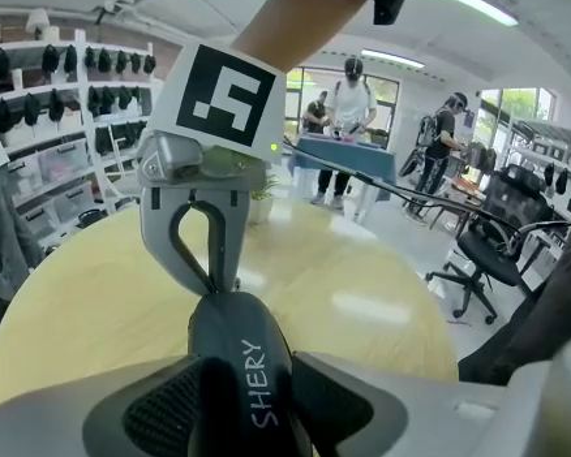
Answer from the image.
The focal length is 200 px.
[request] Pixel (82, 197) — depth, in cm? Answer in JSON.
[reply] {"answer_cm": 137.0}
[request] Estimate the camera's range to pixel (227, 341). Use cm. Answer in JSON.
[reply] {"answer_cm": 9.1}
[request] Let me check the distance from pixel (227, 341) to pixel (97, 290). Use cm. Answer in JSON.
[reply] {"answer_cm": 19.9}
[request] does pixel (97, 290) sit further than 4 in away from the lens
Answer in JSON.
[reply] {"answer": true}
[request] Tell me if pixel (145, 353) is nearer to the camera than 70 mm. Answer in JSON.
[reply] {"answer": false}
